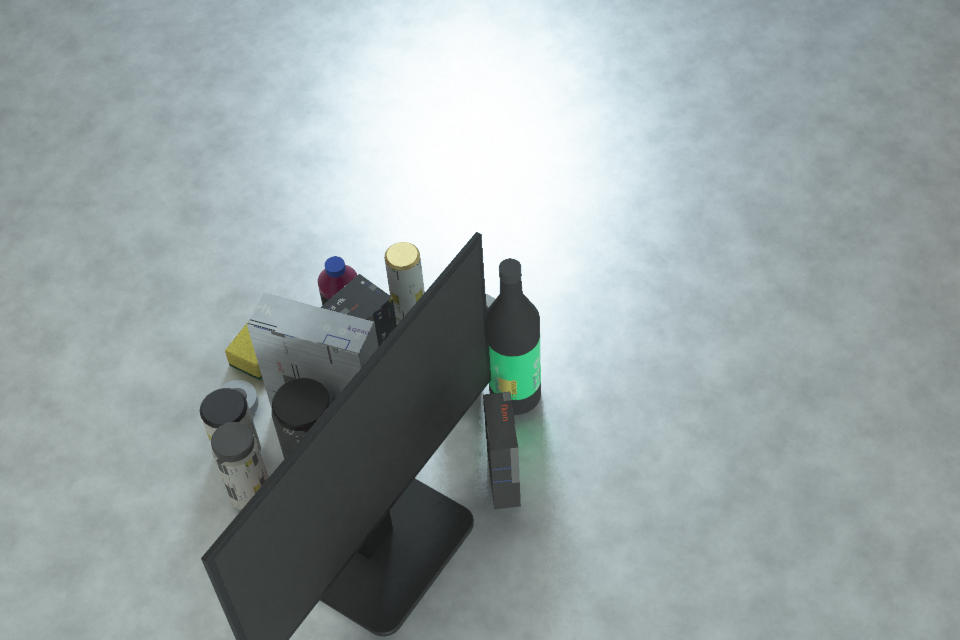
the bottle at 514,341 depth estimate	1.99 meters.
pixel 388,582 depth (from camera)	1.98 meters.
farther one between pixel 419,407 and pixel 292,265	Pixel 292,265.
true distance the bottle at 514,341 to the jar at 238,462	0.40 meters.
